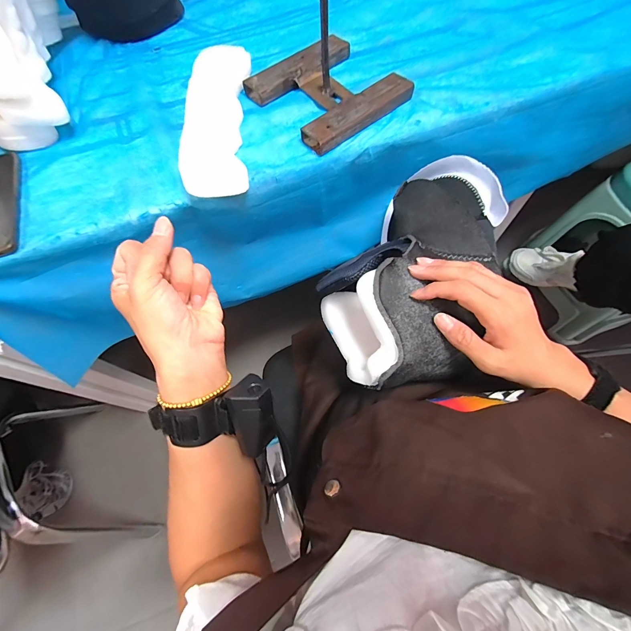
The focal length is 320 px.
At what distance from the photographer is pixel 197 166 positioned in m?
0.36

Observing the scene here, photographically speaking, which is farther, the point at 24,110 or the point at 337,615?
the point at 24,110

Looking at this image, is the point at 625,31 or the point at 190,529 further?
the point at 625,31

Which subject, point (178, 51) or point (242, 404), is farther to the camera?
point (178, 51)

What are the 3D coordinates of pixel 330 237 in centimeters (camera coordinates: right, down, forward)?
(2.4, -12.7, 51.6)

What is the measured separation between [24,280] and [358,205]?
17.56 inches

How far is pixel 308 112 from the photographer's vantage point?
430 millimetres

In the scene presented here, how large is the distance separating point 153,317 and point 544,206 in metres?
1.11

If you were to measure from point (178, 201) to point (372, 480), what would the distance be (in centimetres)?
34.9

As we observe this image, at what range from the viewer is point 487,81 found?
438 millimetres

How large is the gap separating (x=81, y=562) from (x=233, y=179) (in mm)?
1137

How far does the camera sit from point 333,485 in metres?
0.23

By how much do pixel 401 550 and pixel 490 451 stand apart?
0.284 ft

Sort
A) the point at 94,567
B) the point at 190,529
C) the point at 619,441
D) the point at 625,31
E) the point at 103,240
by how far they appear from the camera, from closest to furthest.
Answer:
the point at 619,441 < the point at 190,529 < the point at 103,240 < the point at 625,31 < the point at 94,567

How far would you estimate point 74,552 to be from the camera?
0.88 m

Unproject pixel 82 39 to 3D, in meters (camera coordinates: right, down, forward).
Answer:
(-0.377, -0.446, 0.515)

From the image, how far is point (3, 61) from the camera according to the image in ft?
1.16

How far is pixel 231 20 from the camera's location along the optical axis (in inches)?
20.88

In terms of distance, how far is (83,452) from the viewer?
3.168 feet

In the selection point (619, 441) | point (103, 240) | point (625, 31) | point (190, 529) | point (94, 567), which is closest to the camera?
point (619, 441)

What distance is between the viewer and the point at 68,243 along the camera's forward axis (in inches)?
14.33

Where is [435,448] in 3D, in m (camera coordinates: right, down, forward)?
(0.085, 0.094, 0.224)

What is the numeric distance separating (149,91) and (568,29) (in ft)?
2.05
